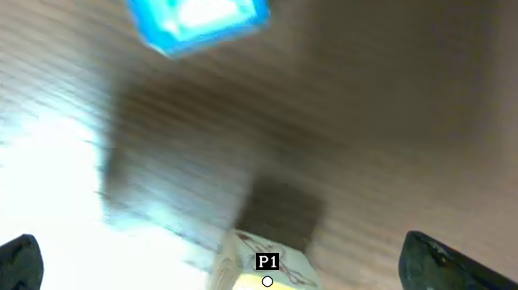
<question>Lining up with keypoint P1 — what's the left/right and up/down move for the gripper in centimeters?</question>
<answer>1.5 cm right, 0.9 cm down</answer>
